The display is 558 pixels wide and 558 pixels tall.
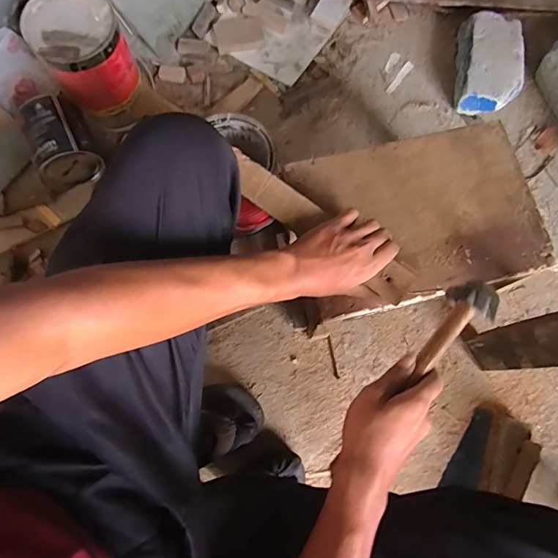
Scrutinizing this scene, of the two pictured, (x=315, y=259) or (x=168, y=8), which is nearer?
(x=315, y=259)

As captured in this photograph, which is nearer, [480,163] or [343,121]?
[480,163]

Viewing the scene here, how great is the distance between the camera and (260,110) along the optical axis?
861mm

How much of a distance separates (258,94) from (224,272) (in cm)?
59.1

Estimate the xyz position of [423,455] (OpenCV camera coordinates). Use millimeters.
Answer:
(235, 287, 693)

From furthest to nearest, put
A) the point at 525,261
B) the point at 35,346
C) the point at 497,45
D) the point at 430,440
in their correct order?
1. the point at 497,45
2. the point at 430,440
3. the point at 525,261
4. the point at 35,346

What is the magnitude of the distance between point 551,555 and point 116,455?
1.288ft

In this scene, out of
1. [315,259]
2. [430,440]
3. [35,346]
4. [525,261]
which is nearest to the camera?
[35,346]

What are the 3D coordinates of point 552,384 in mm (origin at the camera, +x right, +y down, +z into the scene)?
(465, 179, 720)

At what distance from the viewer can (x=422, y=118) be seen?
2.806 feet

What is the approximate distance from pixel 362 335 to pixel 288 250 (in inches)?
13.14

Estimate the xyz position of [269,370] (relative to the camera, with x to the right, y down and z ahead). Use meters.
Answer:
(-0.015, 0.157, 0.736)

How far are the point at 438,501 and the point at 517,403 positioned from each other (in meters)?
0.345

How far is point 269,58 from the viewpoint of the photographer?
88.1 cm

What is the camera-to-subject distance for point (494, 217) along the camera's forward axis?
0.568 m

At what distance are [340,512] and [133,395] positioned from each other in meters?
0.210

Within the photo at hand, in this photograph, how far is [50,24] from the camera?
746 millimetres

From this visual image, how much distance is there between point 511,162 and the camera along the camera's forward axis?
59.0 cm

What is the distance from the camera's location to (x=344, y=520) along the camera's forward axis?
0.358 meters

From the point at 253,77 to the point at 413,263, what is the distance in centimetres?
55.9

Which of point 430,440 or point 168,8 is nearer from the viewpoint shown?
point 430,440

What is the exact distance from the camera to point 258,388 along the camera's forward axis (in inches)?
28.64

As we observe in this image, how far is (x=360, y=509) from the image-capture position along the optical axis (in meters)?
0.362
